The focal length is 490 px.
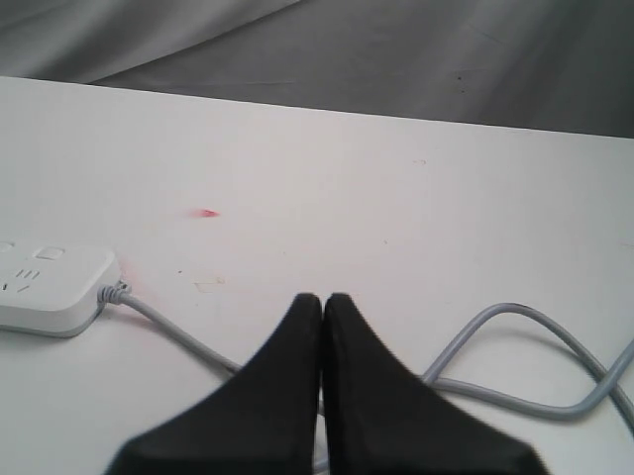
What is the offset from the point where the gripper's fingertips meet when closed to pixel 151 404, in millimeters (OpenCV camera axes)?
(-101, 80, 178)

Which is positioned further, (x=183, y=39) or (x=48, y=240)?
(x=183, y=39)

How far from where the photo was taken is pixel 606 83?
1.144m

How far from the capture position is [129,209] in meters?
0.472

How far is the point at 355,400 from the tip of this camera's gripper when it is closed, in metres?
0.051

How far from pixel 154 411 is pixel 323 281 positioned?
0.159 m

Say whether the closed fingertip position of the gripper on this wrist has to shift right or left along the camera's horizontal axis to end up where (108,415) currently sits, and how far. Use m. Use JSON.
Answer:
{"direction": "left", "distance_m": 0.124}

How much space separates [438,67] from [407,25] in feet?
0.416

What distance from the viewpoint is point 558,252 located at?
0.442 metres

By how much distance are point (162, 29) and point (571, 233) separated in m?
1.087

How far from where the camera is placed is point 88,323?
34.6 cm

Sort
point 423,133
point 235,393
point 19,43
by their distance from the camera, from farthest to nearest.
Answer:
point 19,43 → point 423,133 → point 235,393

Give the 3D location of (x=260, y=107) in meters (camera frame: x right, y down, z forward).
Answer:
(-0.080, -0.157, 0.702)

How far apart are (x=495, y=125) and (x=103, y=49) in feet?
3.333

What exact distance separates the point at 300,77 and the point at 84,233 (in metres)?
0.901

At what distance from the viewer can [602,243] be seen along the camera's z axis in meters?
0.456

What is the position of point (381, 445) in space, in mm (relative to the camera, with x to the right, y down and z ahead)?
(7, 26, 55)

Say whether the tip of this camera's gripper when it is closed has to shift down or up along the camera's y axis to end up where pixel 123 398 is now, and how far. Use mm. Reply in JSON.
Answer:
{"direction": "down", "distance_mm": 77}

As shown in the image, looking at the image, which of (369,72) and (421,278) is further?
(369,72)

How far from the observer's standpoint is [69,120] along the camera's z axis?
2.095ft

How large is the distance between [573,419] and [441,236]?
0.630ft

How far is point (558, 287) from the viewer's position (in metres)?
0.404

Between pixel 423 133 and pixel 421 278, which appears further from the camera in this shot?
pixel 423 133

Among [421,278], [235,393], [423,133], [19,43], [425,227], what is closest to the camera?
[235,393]

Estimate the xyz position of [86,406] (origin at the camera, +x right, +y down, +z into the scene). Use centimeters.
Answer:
(-13.7, 11.4, 29.5)

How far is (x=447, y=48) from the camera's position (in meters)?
1.156

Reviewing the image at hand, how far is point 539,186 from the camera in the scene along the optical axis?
539 mm
